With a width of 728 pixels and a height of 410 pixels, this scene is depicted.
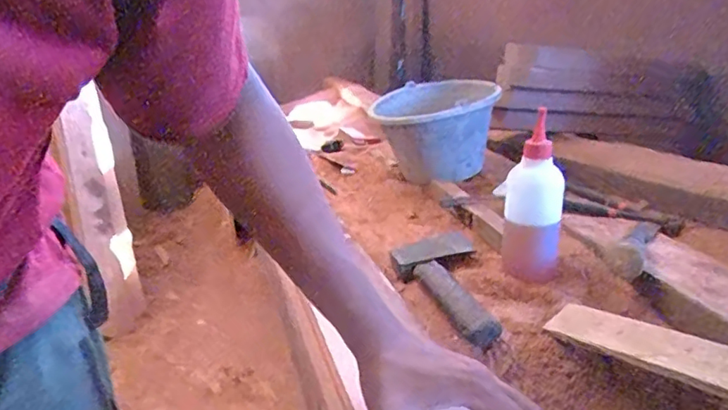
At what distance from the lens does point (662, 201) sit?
0.97 m

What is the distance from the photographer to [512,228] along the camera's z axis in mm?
821

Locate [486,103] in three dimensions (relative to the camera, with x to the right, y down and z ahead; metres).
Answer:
(0.257, -0.214, 1.190)

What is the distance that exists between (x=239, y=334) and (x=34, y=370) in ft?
5.78

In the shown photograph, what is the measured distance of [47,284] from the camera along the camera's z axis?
443mm

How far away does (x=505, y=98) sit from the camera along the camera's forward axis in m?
1.45

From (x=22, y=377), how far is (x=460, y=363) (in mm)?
322

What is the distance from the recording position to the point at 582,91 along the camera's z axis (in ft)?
3.86

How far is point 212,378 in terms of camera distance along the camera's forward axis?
188.9 cm

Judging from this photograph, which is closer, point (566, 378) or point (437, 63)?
point (566, 378)

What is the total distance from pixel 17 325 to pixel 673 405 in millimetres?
569

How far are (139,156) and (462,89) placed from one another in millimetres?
1691

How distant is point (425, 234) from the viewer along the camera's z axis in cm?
95.3

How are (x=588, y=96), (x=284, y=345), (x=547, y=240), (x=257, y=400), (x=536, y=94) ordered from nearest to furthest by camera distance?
(x=547, y=240), (x=588, y=96), (x=536, y=94), (x=257, y=400), (x=284, y=345)

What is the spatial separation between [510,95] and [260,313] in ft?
4.20

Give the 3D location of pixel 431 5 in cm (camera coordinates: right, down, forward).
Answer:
(30.5, -89.7, 254.7)

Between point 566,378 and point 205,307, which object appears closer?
point 566,378

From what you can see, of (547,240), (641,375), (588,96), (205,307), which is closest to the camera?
(641,375)

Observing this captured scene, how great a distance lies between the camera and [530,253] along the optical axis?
0.79m

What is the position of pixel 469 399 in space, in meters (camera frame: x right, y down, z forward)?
(0.071, 0.131, 0.381)

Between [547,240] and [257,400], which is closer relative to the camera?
[547,240]

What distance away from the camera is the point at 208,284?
7.638ft

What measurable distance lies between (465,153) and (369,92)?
176.1cm
